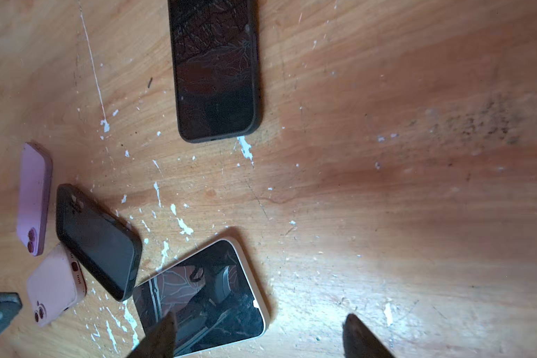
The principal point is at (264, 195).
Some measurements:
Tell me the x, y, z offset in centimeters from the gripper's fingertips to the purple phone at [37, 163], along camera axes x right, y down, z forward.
(-30.0, -8.7, 22.5)
